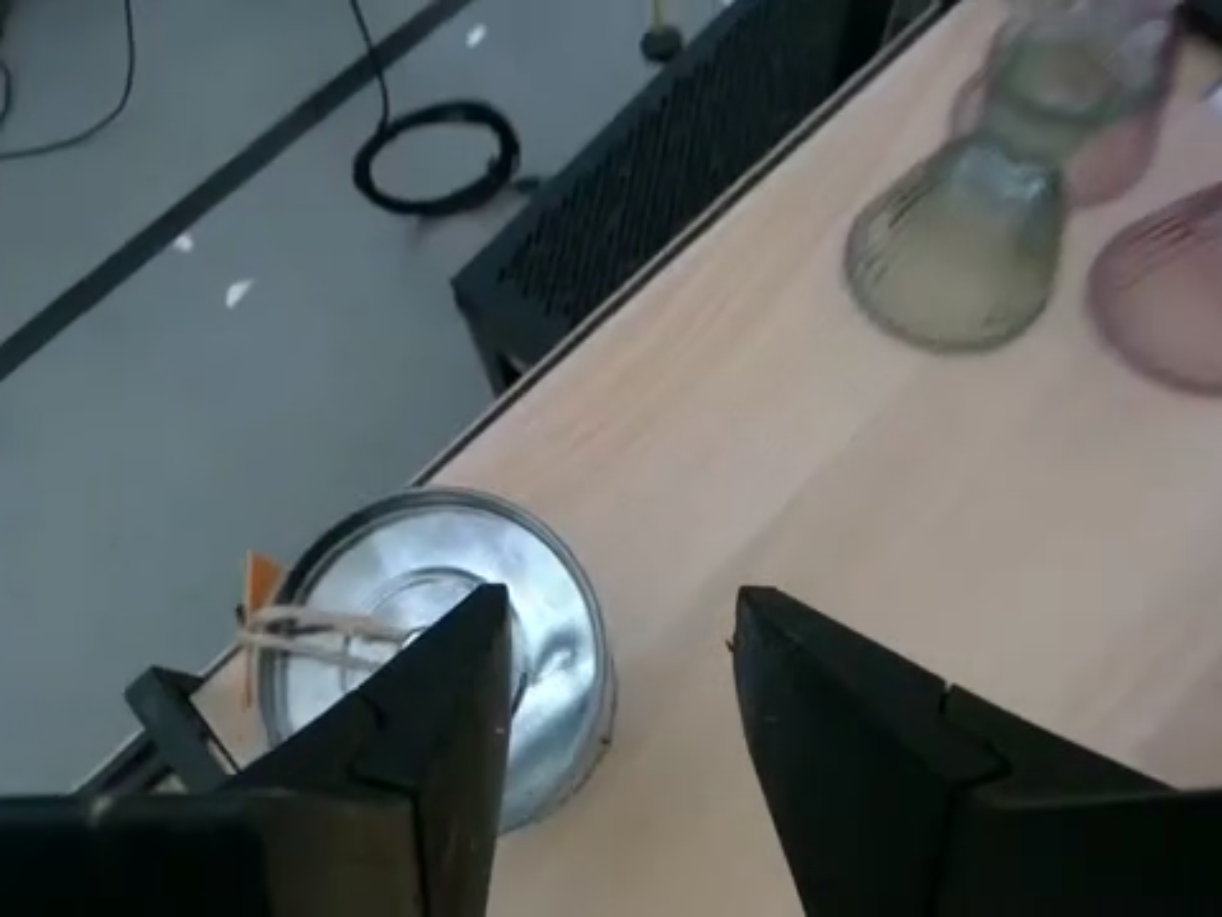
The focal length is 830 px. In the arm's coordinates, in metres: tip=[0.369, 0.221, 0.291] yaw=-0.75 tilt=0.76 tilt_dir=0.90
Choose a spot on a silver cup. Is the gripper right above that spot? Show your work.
Silver cup: pixel (551, 668)
Spot straight below the gripper: (615, 682)
Offset right in the picture ≈ -0.014 m
Offset up in the picture ≈ 0.003 m
Picture right, in the arm's axes = (cos(yaw), sin(yaw)) = (cos(-0.75), sin(-0.75)) = (0.732, -0.682)
Picture up, in the arm's axes = (-sin(yaw), cos(yaw)) = (0.682, 0.732)
Move = offset right × picture right + offset up × picture up = -0.014 × (0.732, -0.682) + 0.003 × (0.682, 0.732) = (-0.008, 0.012) m
Goal = tip + move = (0.369, 0.221) + (-0.008, 0.012) = (0.361, 0.233) m
Length of the move = √((-0.008)² + 0.012²) = 0.014 m
Lined up (within 0.02 m)? 0.014 < 0.02, so yes
